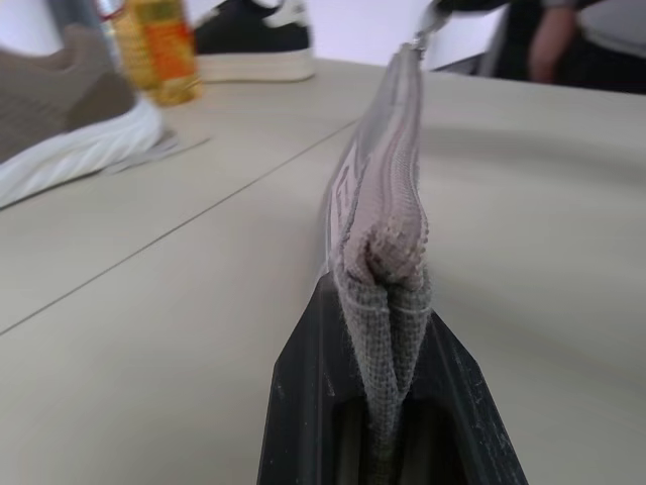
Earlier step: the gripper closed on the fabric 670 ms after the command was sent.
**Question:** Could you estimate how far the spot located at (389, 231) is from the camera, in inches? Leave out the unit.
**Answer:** 2.3

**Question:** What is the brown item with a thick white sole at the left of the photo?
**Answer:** A shoe

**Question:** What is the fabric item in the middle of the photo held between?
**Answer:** The black gripper's jaws

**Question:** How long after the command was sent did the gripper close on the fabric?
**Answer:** 670 ms

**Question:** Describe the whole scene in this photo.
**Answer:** A black gripper is pinching the end of a greyish-pink fabric item above a pale surface with a thin dark line running across it. Blurry in the background are a brown shoe with a white sole, a black shoe with a white sole and a yellow-orange container. Part of a person can be seen at the top right.

